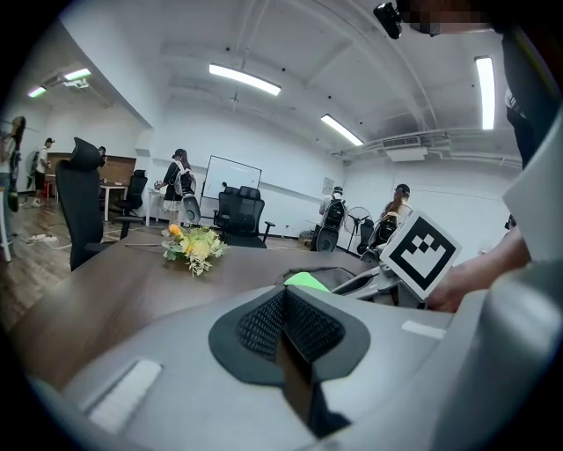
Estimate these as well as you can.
> What distance is pixel (377, 187) from the camera at in feet? Roughly is fine.
~11 feet
> Need the camera-distance difference: pixel (355, 184) minus pixel (241, 158). (in feet) Roughly is fine.
~3 feet
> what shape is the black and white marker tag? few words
square, tilted on its corner
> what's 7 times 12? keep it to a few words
it's 84
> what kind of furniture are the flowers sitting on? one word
table
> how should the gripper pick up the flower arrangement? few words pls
gently, from low down, without crushing petals
